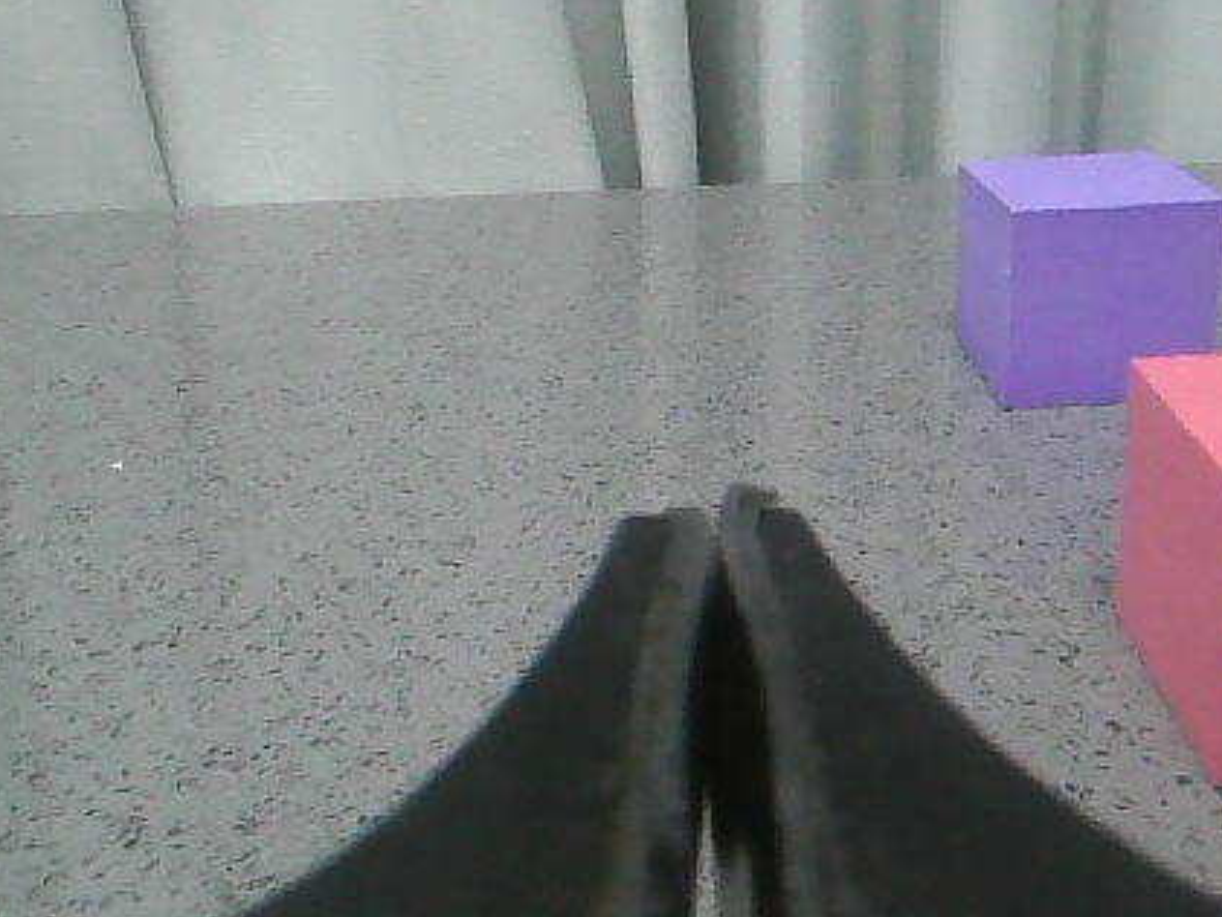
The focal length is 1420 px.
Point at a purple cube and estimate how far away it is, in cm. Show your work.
Pixel: (1089, 253)
Endpoints: (959, 278), (1220, 278)
Apparent size = 1220 - 959 = 261 px
Real size ≈ 7.8 cm
Depth = focal length · real size / apparent size = 1420 · 7.8 / 261 = 42.4 cm
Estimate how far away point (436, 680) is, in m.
0.291
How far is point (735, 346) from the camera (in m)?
0.465
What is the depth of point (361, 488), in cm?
37.6
